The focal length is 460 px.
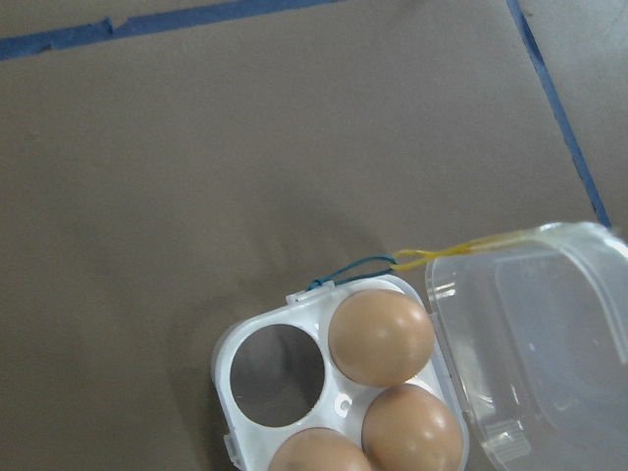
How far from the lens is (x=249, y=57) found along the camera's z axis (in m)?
0.254

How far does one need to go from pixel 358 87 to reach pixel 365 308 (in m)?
0.144

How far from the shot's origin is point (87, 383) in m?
0.201

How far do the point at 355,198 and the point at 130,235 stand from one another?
12.2 centimetres

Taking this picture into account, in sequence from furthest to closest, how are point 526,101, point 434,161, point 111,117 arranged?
point 526,101 > point 434,161 > point 111,117

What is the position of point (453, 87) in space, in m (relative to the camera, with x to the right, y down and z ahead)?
(0.092, -0.099, 0.301)

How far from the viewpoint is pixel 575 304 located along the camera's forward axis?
0.636 feet

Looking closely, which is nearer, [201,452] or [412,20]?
[201,452]

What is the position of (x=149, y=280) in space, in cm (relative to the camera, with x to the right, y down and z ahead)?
(-7.8, 2.0, 21.7)

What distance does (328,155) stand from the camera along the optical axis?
26.1 centimetres

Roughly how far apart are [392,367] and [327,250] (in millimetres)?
80

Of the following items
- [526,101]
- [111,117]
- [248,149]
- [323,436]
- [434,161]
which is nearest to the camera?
[323,436]

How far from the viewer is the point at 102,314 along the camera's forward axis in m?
0.208

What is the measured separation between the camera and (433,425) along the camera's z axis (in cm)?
19.4

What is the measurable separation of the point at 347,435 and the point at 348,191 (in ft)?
0.421

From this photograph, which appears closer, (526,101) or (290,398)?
(290,398)

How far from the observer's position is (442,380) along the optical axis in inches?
8.76

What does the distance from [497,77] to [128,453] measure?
317 mm

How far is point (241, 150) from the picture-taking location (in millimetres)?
244

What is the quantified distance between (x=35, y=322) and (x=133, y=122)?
0.340 ft

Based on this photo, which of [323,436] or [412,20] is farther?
[412,20]

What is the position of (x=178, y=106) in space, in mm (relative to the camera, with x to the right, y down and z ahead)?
(-70, -68, 236)

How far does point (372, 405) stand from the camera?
210mm
